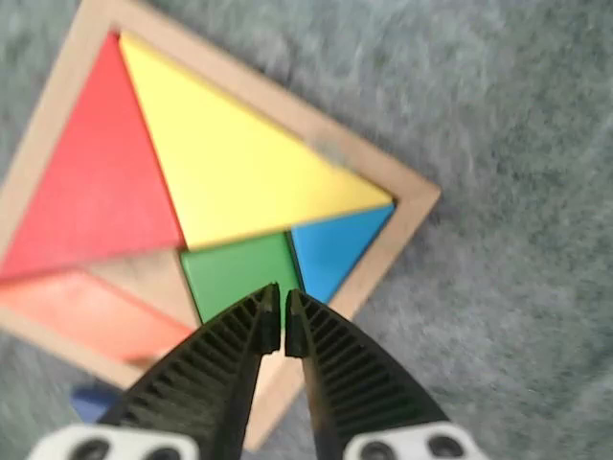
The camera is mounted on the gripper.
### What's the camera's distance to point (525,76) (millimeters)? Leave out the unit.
138

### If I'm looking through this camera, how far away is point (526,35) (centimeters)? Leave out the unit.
13.5

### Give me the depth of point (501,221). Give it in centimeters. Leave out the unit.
15.2

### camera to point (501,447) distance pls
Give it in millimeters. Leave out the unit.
177

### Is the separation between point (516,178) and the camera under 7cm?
No.

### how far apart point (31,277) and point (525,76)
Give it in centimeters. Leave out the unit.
18.3

